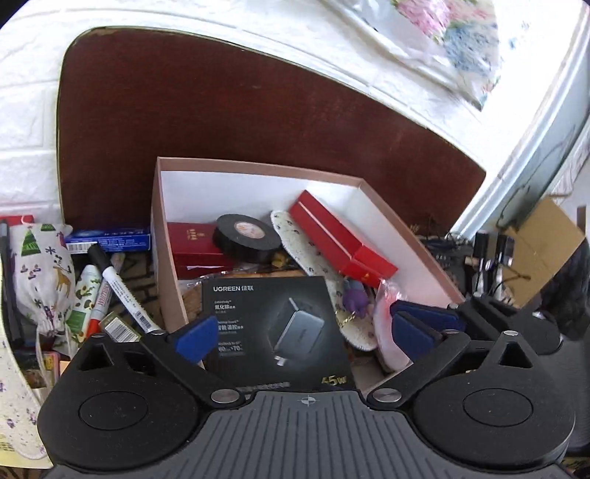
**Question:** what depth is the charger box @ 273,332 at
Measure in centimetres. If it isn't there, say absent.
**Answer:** 18.5 cm, roughly.

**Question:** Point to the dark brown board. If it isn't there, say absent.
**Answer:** 221,111

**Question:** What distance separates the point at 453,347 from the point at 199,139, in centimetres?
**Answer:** I'd say 29.5 cm.

